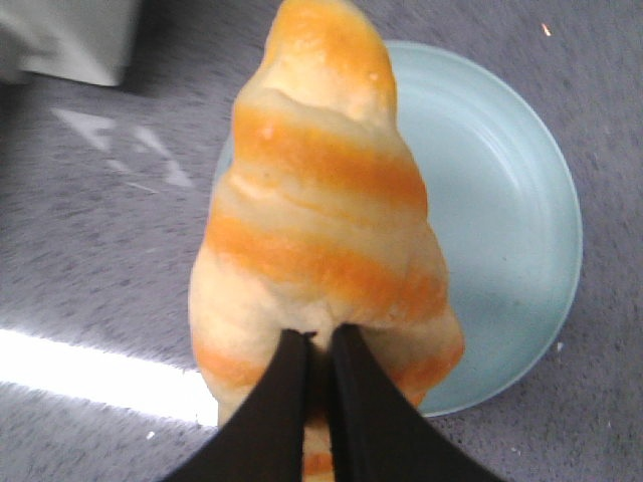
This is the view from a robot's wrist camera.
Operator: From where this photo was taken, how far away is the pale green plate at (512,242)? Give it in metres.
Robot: 0.294 m
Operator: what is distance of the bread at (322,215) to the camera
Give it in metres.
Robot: 0.109 m
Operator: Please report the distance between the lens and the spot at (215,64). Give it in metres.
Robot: 0.296 m
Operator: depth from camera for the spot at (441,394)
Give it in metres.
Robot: 0.266 m
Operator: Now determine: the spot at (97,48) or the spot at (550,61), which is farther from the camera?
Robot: The spot at (550,61)
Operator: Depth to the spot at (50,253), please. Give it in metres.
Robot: 0.271 m
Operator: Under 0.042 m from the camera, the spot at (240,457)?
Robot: No
